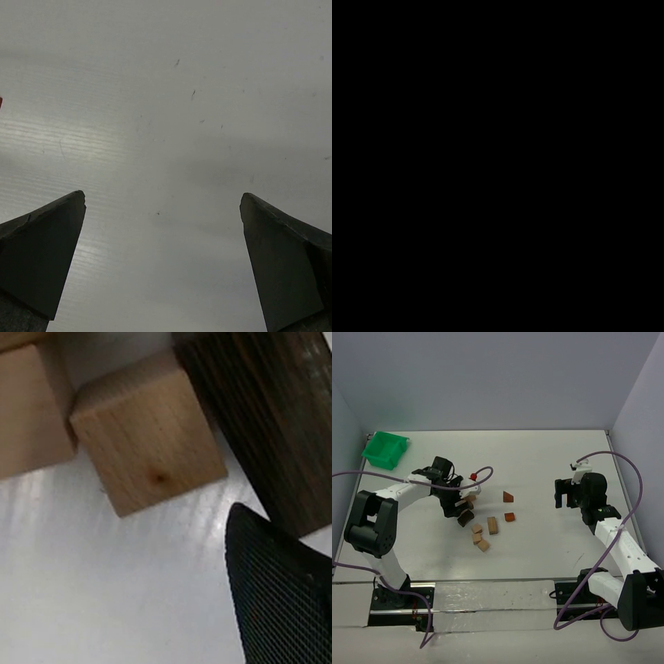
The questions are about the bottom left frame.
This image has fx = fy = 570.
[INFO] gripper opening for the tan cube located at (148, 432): 30 millimeters
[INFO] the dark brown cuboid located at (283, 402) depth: 129 millimeters
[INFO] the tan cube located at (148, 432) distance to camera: 133 millimeters
